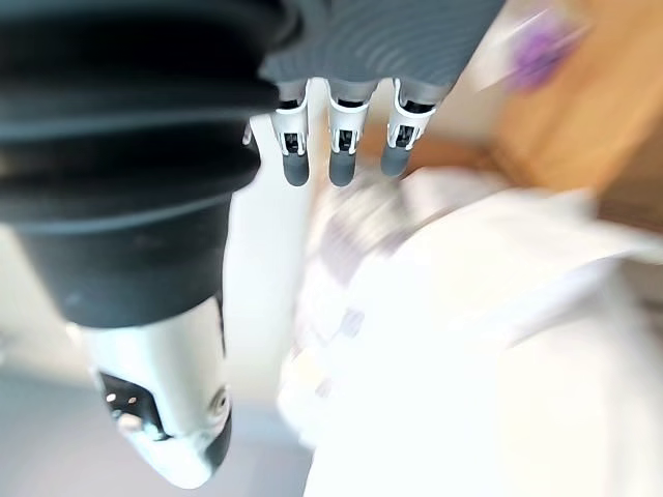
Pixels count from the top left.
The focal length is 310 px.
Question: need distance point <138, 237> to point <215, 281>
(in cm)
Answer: ~4.3 cm

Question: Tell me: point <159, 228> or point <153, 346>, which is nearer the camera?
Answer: Point <159, 228> is closer to the camera.

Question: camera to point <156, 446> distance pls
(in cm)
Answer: Looks like 13.6 cm.

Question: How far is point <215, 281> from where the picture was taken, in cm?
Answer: About 10.7 cm from the camera.

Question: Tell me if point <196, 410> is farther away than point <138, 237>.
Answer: yes

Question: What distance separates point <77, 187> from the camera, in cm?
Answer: Its depth is about 5.3 cm.

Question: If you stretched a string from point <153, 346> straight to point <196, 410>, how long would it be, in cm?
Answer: Approximately 4.3 cm.

